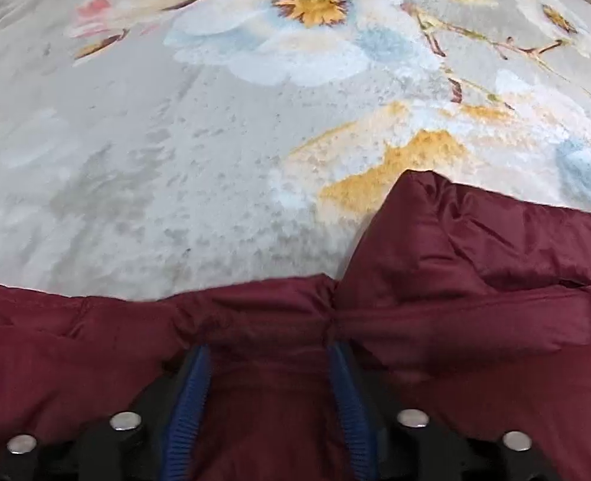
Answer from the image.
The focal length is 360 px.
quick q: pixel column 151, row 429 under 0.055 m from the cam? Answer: No
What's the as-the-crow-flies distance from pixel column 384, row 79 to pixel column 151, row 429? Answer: The real-world distance between pixel column 384, row 79 and pixel column 151, row 429 is approximately 241 mm.
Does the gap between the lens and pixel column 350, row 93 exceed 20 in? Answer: No
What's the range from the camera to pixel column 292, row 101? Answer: Pixel column 292, row 101 is at a depth of 212 mm.
